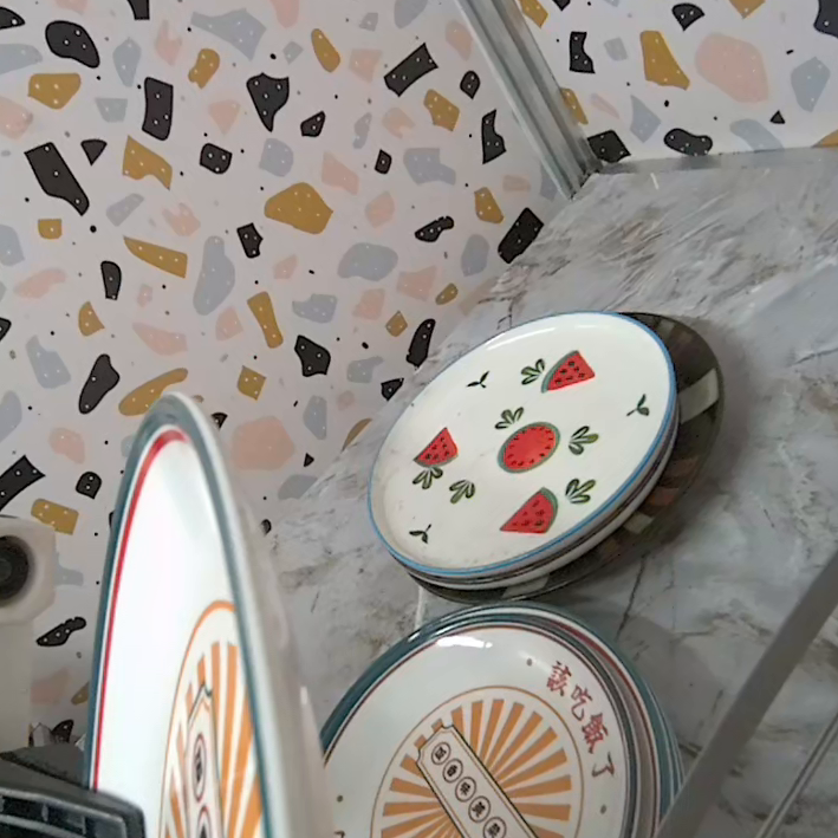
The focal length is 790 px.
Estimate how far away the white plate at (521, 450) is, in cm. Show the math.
True size ≈ 20.2 cm
Edge pixels: (380, 537), (668, 358)
Size in pixels = √((668 − 380)² + (537 − 358)²) = 339 px
Depth = focal length × true size / size in pixels = 790 × 20.2 / 339 = 47.1 cm
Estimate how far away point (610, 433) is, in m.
0.47
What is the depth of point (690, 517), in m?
0.43
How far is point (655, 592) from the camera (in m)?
0.41
